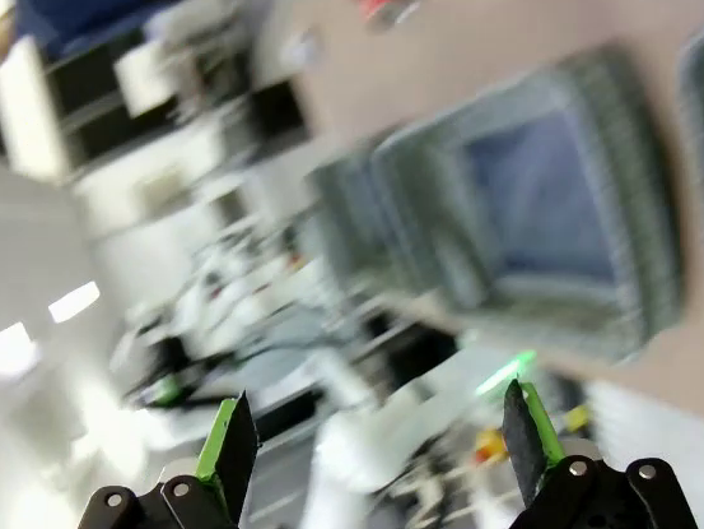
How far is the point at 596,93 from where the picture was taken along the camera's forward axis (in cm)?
25.0

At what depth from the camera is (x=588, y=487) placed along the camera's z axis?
3.36 inches

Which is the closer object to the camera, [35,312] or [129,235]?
[35,312]

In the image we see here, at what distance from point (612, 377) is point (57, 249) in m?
4.73

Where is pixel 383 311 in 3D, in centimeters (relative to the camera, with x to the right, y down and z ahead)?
(15.9, 23.4, 231.6)

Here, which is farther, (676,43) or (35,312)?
(35,312)

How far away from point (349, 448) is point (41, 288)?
3.50 meters

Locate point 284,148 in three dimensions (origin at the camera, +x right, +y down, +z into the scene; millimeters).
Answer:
(-415, -715, 2802)

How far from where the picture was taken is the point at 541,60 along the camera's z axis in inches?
13.57

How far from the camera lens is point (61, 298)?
3551 mm

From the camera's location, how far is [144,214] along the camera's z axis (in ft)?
17.83

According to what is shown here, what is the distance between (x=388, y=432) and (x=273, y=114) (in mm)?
1819

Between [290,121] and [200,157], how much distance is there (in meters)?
1.52

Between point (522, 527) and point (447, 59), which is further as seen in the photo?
point (447, 59)

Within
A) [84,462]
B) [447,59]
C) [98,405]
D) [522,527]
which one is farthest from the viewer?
[98,405]

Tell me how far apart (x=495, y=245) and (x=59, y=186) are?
5657 millimetres

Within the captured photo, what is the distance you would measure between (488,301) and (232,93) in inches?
195.57

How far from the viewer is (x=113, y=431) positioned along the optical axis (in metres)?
3.33

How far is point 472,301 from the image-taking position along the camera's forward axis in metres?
0.53

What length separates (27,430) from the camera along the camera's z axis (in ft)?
6.82

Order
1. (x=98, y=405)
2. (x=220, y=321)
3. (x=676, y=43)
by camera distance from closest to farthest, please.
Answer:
(x=676, y=43), (x=220, y=321), (x=98, y=405)

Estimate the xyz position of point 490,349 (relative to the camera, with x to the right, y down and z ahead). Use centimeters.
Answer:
(27.7, 16.9, 89.4)

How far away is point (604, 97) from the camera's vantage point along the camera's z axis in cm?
25.1
